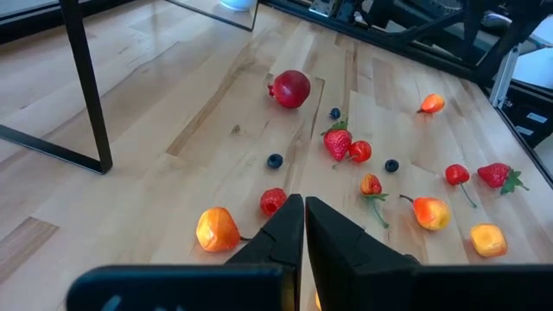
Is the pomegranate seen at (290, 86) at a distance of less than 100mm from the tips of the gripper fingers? No.
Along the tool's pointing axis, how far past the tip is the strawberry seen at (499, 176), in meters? 0.238m.
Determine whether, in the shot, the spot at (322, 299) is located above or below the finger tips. Below.
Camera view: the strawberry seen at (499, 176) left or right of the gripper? Right.
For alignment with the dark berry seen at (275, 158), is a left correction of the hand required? Yes.
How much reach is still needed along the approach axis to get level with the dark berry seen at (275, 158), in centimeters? 17.8cm.
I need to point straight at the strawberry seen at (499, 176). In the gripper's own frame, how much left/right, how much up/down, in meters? Right by 0.279m, down by 0.091m.
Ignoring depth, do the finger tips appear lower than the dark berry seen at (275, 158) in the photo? Yes.
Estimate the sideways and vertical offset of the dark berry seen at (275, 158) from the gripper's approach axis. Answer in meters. Left by 0.015m, down by 0.045m.
